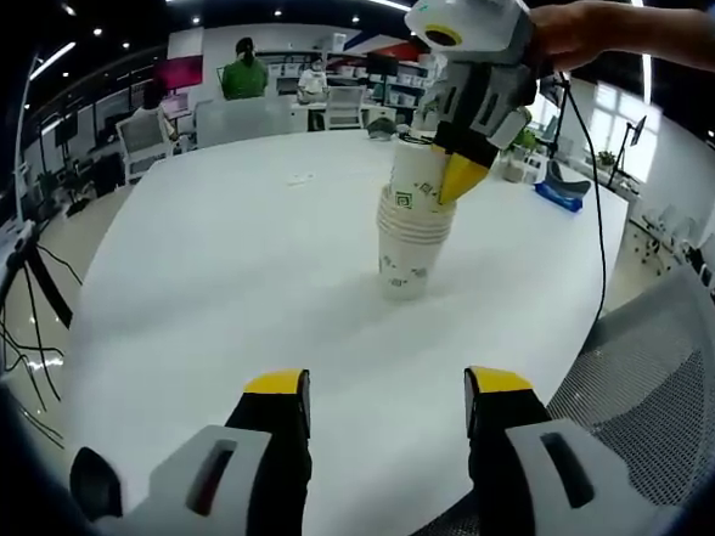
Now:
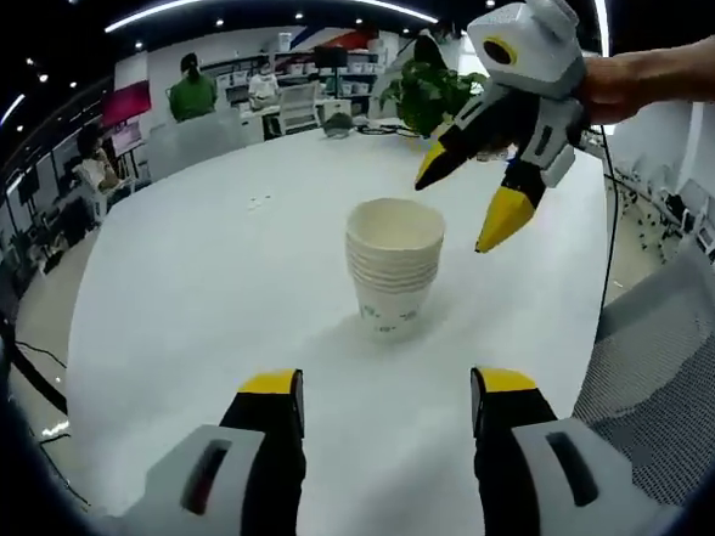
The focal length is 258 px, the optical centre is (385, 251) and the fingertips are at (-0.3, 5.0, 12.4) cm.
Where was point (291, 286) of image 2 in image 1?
[319, 248]
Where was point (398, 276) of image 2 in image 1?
[416, 228]
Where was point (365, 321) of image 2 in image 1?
[382, 274]
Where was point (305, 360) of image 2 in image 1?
[319, 310]
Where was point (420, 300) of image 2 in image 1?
[431, 259]
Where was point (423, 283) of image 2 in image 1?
[436, 240]
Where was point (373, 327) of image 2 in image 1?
[388, 279]
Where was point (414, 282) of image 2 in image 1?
[428, 237]
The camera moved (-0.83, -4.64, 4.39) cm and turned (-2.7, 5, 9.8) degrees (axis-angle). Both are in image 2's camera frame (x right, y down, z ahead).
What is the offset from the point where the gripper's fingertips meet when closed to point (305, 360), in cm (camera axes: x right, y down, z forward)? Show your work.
Same point in image 1: (319, 310)
Lens distortion: too large to triangulate
Estimated depth ≈ 21.6 cm
Right of the camera ≈ -7.4 cm
Down from the camera ≈ 10.1 cm
Offset = (right, down, depth) - fingertips = (-7.4, 10.1, 21.6) - (-0.3, 5.0, 12.4) = (-7.1, 5.1, 9.2) cm
Is that point where the fingertips would close? no
